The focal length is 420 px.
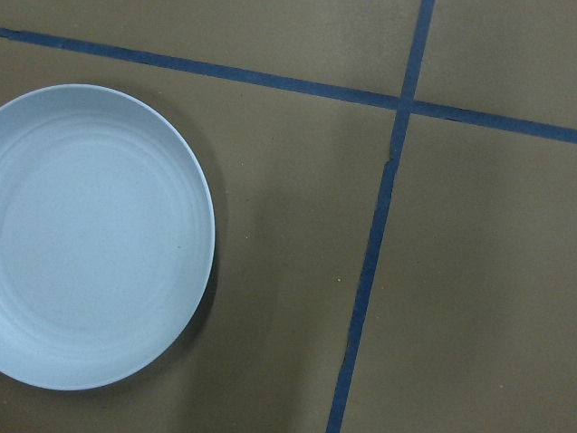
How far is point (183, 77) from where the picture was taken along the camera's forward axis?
0.338 metres

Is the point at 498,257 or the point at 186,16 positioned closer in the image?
the point at 498,257

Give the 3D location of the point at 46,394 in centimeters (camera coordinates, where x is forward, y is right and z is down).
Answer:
(33.7, -19.5, 14.4)

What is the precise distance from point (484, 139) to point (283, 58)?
166 millimetres

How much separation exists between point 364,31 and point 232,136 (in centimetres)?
13.2

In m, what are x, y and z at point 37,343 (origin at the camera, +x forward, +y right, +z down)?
(0.327, -0.196, 0.100)

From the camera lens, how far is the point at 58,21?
35.2 cm

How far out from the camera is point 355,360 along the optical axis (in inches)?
12.39

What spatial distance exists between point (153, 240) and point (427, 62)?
0.253 meters

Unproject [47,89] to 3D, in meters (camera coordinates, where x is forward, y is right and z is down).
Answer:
(0.319, -0.184, -0.097)

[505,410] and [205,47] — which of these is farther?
[205,47]

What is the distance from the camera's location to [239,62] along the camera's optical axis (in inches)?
13.17

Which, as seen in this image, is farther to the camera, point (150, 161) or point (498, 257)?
point (150, 161)

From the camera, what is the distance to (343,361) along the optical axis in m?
0.316

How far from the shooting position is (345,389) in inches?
12.38

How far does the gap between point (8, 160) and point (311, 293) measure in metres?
0.263

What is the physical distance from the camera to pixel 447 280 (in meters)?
0.311

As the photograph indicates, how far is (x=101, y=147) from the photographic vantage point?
0.335 m

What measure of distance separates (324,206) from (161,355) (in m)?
0.173

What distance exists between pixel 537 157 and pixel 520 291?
0.100 meters

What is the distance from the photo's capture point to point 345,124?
12.75 inches
